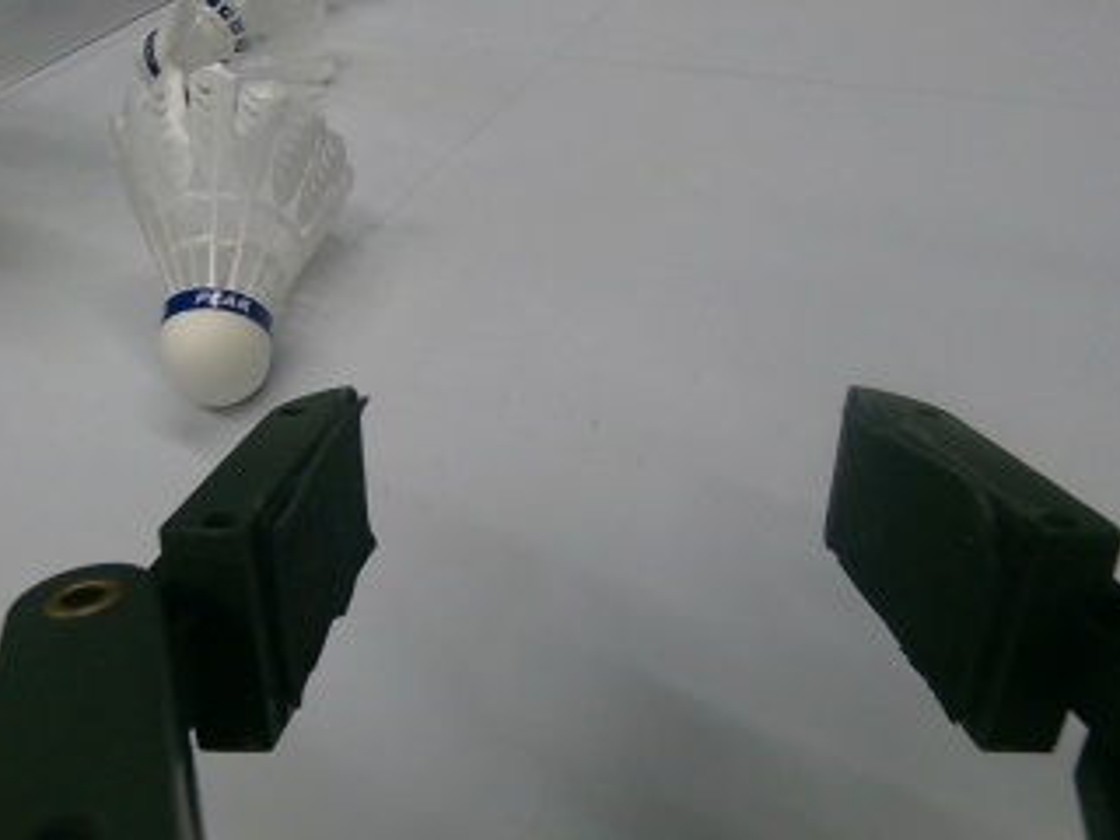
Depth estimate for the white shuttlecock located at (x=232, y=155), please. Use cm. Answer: 18.6 cm.
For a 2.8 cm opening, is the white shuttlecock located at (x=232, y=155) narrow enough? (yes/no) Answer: No.
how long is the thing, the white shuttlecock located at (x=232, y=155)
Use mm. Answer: 70 mm.
